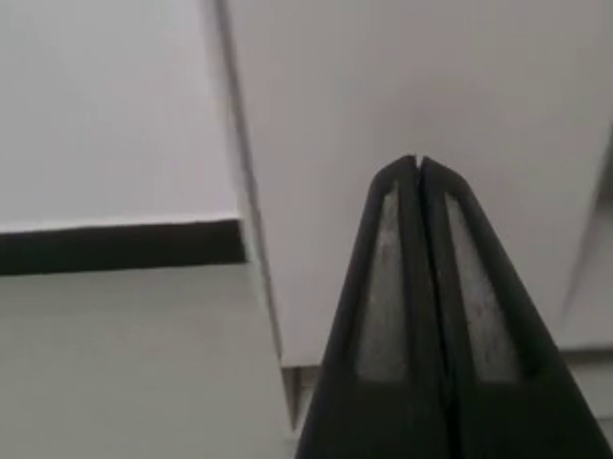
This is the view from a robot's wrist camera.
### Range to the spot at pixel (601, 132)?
The depth is 0.44 metres.

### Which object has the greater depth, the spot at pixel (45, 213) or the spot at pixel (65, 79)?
That's the spot at pixel (45, 213).

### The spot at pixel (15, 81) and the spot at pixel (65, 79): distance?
Straight line: 0.05 metres.

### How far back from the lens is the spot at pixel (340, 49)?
I'd estimate 0.40 metres.

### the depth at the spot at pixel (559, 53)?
Approximately 0.40 metres.

